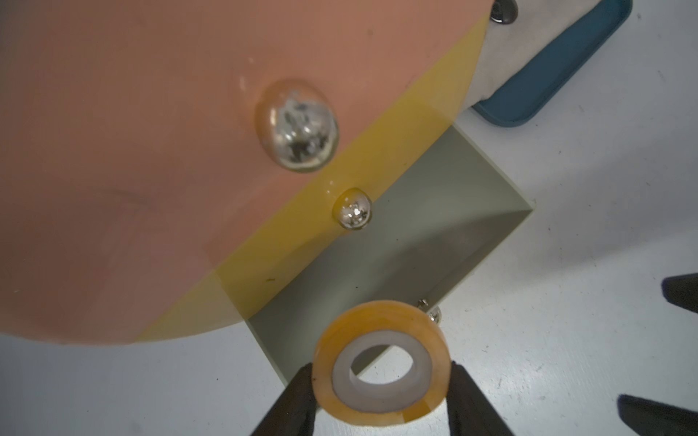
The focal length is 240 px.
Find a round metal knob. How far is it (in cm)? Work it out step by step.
Position in the image: (294, 117)
Opposite edges: (262, 143), (330, 109)
Size in pixels = sqrt((330 - 262)**2 + (143 - 109)**2) = 76 px
True size ~ 1.9 cm
Depth = focal length * true size / size in pixels = 240 * 1.9 / 76 = 6.0 cm
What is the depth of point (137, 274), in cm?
7.1
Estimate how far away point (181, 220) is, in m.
0.068
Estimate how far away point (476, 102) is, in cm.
28.1
